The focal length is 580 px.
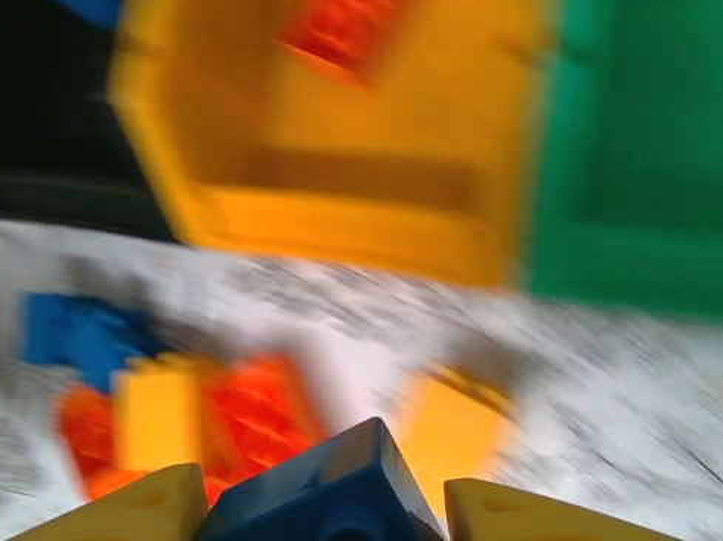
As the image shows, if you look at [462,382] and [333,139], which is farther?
[333,139]

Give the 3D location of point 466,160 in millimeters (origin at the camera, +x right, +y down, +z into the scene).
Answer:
(39, -41, 219)

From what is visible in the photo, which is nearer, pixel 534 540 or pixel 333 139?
pixel 534 540

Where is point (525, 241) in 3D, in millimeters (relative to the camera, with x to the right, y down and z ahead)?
(45, -8, 164)

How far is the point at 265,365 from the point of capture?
0.22 metres

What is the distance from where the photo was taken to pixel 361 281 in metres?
0.23

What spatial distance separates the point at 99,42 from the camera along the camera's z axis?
281 mm

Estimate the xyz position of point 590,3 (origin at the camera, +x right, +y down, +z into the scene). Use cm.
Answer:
(5.3, -6.2, 13.7)

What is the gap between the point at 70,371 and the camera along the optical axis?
10.62 inches

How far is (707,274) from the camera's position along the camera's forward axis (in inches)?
6.23

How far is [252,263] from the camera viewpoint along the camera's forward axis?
246mm

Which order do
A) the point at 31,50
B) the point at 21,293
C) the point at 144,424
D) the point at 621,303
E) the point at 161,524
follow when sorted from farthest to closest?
the point at 21,293 → the point at 31,50 → the point at 144,424 → the point at 621,303 → the point at 161,524

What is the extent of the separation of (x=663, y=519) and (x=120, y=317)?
0.21m

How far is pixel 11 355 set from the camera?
28.3cm

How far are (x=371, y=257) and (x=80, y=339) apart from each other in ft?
0.42

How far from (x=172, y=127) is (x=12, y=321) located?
0.17 meters

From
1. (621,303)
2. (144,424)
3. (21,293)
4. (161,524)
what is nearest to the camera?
(161,524)

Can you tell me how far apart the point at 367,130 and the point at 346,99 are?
0.054 feet

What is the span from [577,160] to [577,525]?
0.10 meters

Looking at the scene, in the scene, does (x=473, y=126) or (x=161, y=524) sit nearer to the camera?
(x=161, y=524)

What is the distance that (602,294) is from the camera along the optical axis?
0.560 ft

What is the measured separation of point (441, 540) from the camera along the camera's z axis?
0.262 ft

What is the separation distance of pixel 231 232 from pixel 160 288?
71 millimetres
